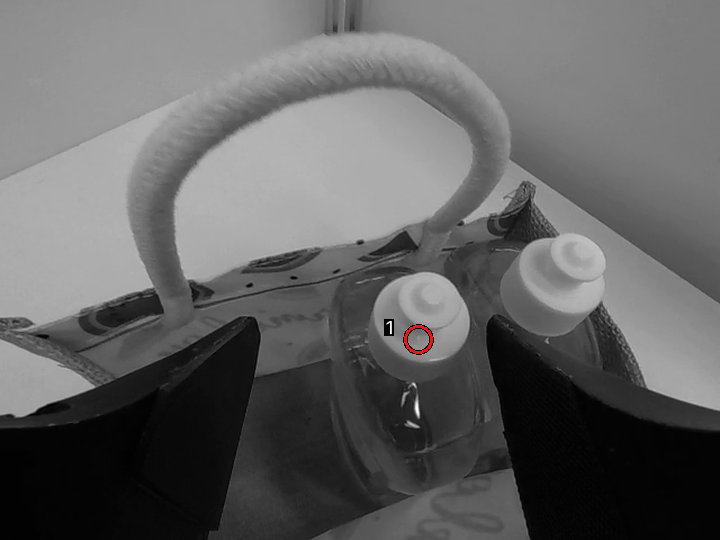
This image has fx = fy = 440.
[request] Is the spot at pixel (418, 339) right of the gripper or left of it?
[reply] right
